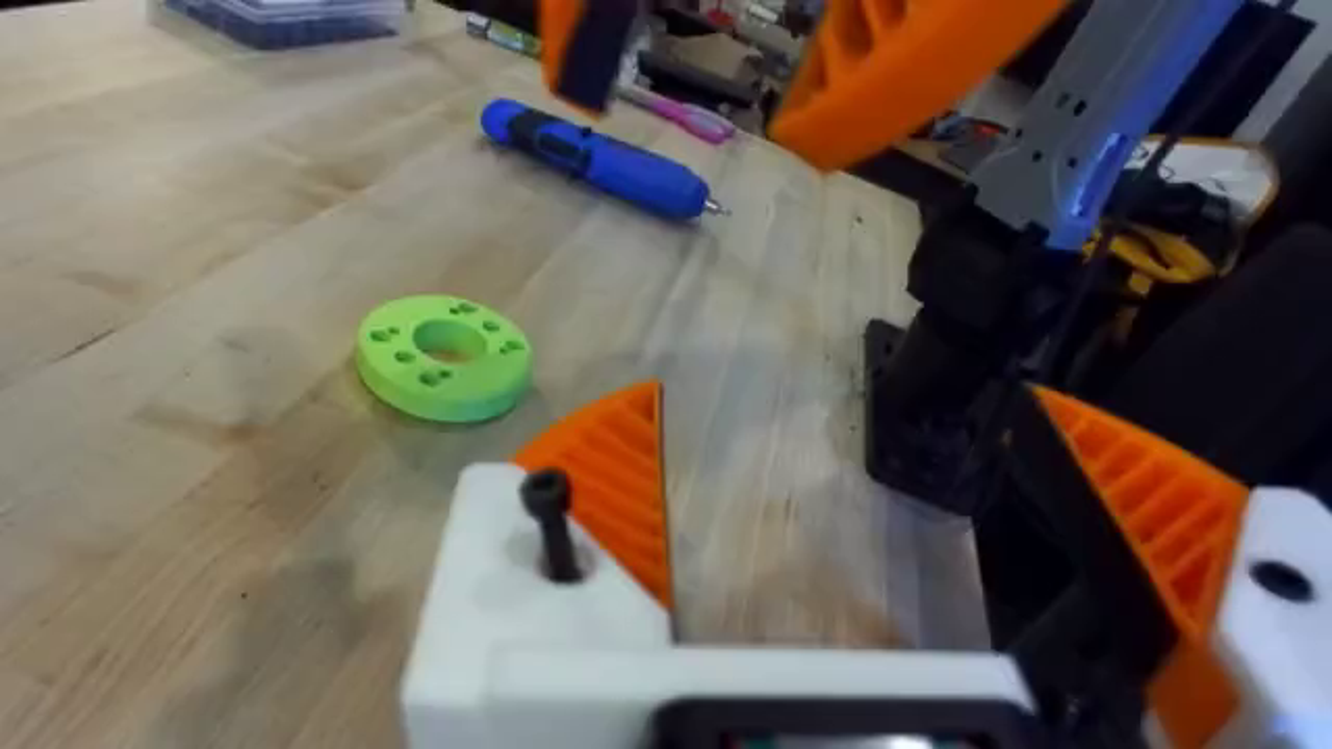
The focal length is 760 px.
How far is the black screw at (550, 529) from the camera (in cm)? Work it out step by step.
Real size ~ 2.2 cm
Opposite edges: (541, 469), (559, 582)
Size in pixels = sqrt((559 - 541)**2 + (582 - 469)**2) = 114 px
Distance from the camera = focal length * real size / size in pixels = 760 * 2.2 / 114 = 14.7 cm
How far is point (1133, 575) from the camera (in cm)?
12.5
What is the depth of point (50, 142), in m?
0.449
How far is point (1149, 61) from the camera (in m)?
0.344
